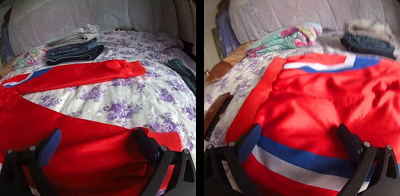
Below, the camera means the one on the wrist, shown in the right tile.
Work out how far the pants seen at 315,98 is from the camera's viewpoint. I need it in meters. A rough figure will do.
0.13 m
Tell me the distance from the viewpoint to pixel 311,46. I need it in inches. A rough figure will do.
14 in
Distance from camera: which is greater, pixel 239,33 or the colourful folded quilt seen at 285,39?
pixel 239,33
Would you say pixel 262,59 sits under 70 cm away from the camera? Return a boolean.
true
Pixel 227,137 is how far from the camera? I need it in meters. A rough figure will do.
0.09 m
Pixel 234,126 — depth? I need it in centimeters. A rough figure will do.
10 cm
